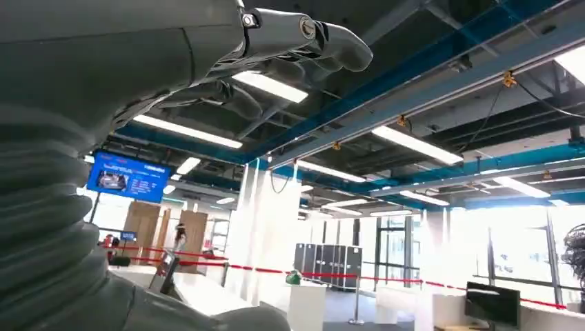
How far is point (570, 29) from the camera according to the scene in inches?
68.03

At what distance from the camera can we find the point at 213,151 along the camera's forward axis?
465.7 centimetres

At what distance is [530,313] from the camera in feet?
6.90

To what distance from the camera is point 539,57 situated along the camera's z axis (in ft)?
5.91
